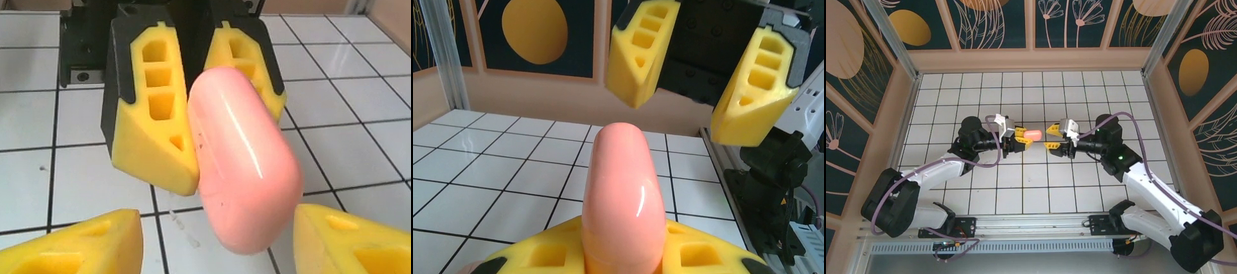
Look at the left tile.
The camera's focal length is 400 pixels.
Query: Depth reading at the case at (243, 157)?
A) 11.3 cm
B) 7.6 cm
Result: A
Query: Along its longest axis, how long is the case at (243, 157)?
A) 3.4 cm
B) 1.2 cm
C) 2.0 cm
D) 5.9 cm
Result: D
